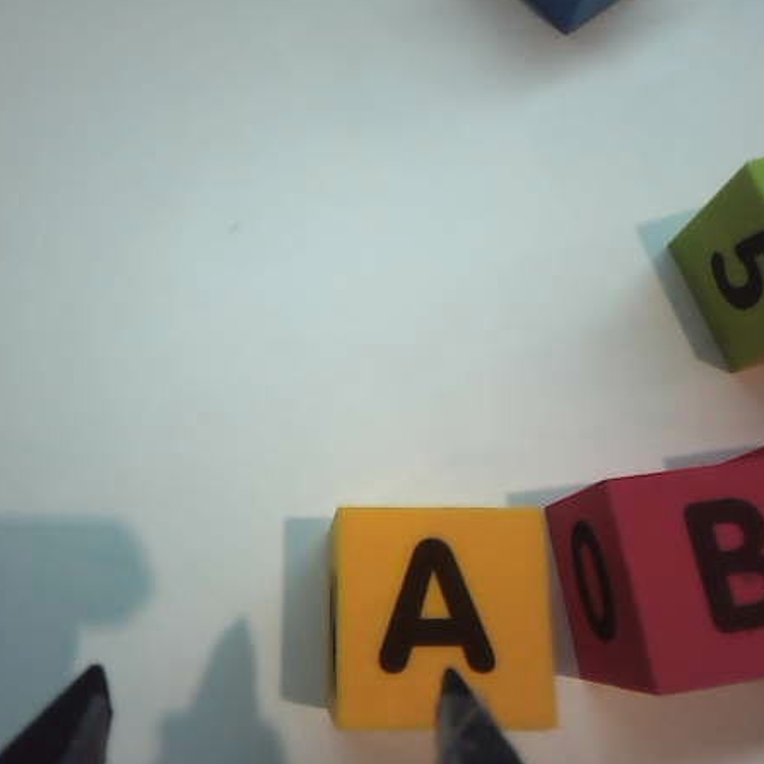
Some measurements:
Operator: Are you pointing at the yellow block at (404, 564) closely enough that the miss is under 3.3 centimetres?
Robot: No
Operator: Along the approach direction, how far must the gripper still advance to reach the yellow block? (in centimetres)
Robot: Approx. 7.4 centimetres
